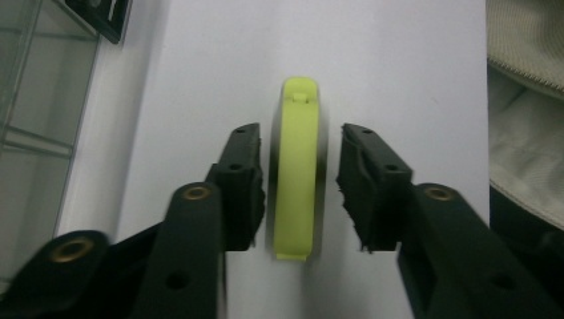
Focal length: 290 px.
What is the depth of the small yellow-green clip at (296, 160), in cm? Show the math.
True span ≈ 6.3 cm
Edge pixels: (292, 258), (301, 77)
Apparent span = √((301 - 292)² + (258 - 77)²) = 181 px
Depth = focal length · true span / apparent span = 290 · 6.3 / 181 = 10.1 cm
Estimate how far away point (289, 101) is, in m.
0.094
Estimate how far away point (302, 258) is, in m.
0.095
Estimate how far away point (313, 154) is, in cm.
9.0
